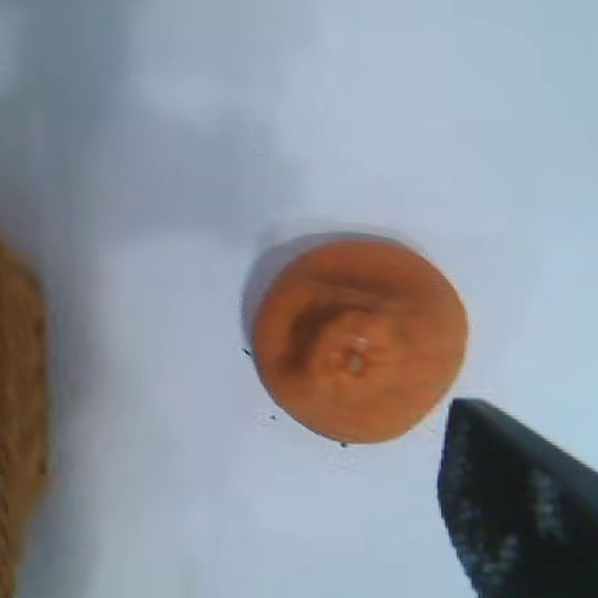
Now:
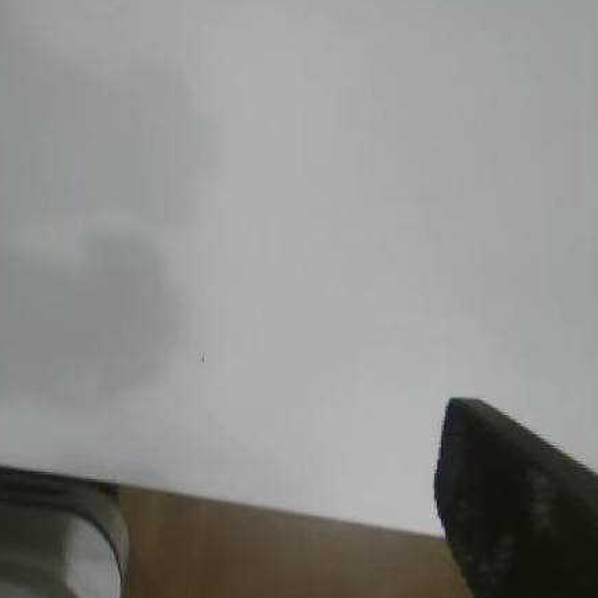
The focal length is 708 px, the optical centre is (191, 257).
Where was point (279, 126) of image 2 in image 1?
out of view
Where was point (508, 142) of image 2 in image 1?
out of view
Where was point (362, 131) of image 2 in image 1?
out of view
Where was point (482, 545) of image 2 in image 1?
on the gripper
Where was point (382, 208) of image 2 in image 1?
out of view
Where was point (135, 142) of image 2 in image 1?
out of view
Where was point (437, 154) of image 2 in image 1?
out of view
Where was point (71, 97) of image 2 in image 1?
out of view
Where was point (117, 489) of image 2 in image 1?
out of view
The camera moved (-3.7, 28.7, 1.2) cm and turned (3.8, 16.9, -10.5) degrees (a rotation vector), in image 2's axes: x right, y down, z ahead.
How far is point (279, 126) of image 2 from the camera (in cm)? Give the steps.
In image 1: out of view, so can't triangulate
Depth ≈ 31.1 cm
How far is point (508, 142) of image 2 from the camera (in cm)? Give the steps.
In image 1: out of view, so can't triangulate
Depth ≈ 31.2 cm
